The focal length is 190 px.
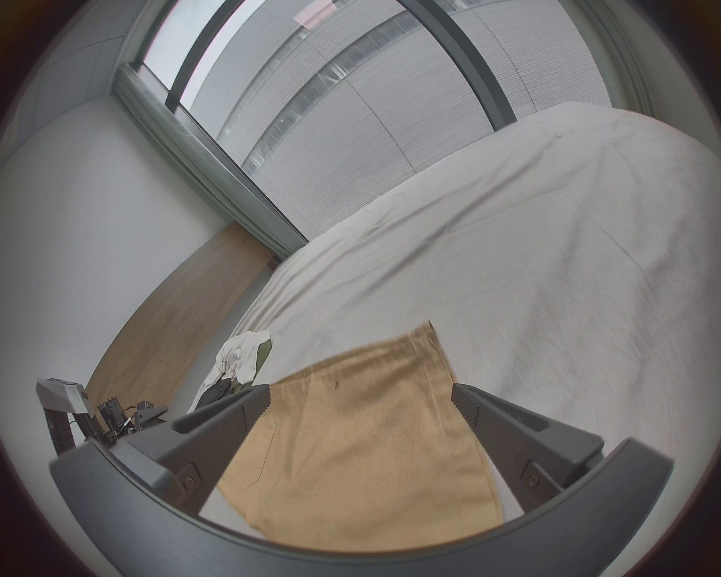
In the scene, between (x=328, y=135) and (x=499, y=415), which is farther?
(x=328, y=135)

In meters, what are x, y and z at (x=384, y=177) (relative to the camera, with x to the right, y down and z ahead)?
(0.134, -0.602, 0.948)

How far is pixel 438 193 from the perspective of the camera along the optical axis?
1.494 feet

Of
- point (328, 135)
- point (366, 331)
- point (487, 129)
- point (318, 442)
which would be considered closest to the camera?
point (318, 442)

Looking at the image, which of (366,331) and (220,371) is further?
(220,371)

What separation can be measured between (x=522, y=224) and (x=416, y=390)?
0.254 metres

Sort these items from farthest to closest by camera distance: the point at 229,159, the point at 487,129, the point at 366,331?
the point at 229,159
the point at 487,129
the point at 366,331

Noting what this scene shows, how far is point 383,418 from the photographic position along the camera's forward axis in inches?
6.31

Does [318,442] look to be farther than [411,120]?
No

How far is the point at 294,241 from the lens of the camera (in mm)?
1264

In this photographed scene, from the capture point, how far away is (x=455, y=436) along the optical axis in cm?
11.3

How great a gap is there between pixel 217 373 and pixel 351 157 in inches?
44.83

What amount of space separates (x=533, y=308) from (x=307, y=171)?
1207mm

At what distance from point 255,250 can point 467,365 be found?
1388mm

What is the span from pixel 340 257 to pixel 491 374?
49.6 cm

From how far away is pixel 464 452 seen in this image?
0.102 metres

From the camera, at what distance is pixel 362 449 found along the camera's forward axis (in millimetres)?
145

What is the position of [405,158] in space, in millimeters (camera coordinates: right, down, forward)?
(236, -674, 862)

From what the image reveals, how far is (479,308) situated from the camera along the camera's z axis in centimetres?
18.4

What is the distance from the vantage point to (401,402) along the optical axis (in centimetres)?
16.3

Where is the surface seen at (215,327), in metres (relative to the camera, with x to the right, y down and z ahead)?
(-0.773, 0.197, 0.886)

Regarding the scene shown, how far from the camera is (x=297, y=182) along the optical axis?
1.055 metres

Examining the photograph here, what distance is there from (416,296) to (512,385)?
0.533 ft
